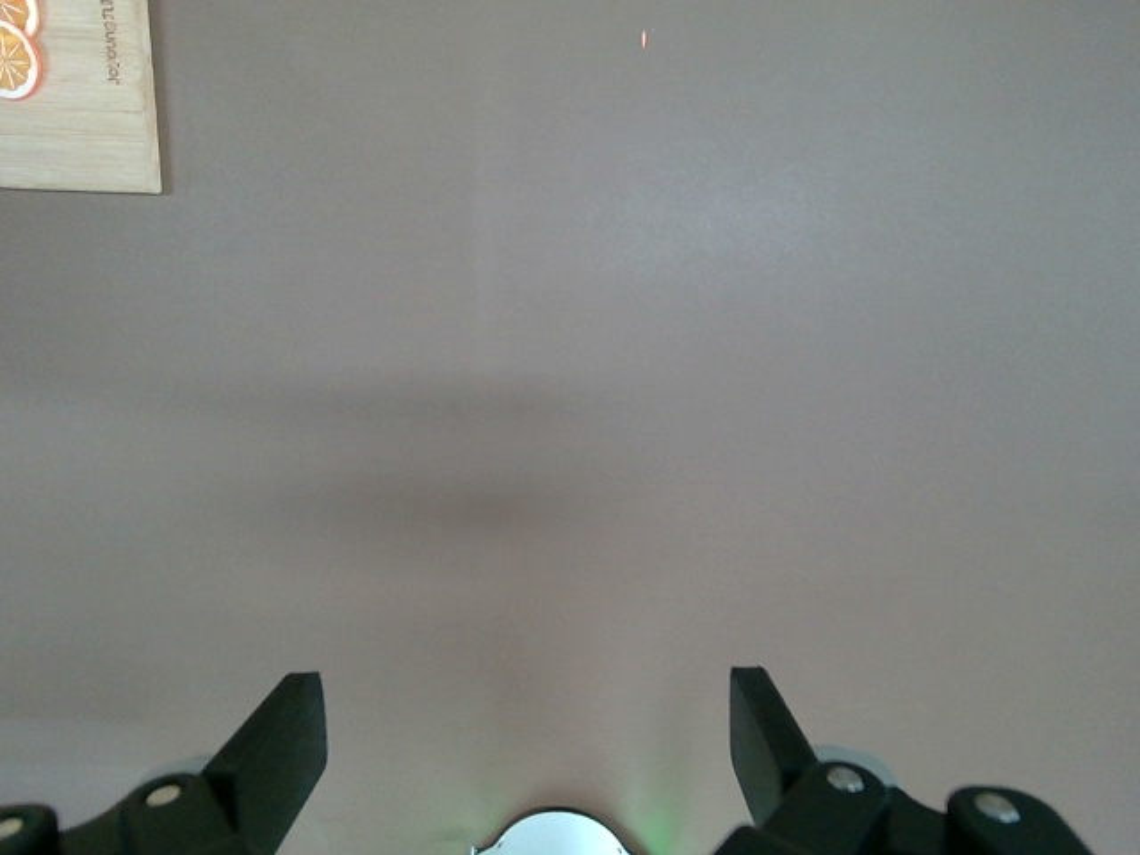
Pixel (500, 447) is 0.000 m above the table.
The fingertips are 0.465 m off the table.
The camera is 0.611 m above the table.
